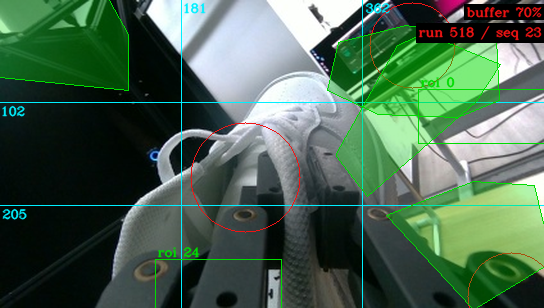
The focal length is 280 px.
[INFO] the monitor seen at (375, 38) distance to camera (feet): 5.1
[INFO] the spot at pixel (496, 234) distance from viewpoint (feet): 1.2
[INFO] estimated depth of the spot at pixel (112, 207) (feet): 4.4
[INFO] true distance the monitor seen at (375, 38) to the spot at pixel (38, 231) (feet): 6.0
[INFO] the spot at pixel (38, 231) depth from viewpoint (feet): 3.7
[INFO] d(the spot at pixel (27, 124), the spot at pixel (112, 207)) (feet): 1.7
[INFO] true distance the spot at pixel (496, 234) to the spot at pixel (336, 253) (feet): 1.4
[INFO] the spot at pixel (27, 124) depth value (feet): 4.2
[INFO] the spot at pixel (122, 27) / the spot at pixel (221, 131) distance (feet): 2.8
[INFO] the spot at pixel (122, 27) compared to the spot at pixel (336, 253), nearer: spot at pixel (336, 253)
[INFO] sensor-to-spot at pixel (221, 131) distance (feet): 6.0
